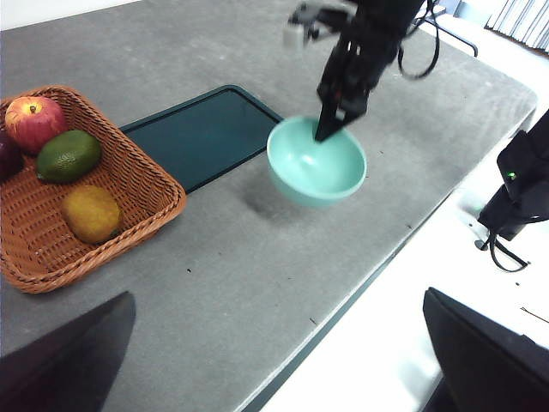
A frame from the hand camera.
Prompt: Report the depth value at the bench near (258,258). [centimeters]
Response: About 49.3 cm.

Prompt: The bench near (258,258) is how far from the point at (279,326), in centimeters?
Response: About 9.1 cm.

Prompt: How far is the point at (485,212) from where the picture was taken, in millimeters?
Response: About 589 mm.

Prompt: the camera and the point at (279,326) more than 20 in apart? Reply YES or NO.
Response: NO.

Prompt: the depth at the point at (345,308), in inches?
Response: About 18.6 in.

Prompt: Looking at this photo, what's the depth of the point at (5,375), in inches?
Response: About 3.0 in.

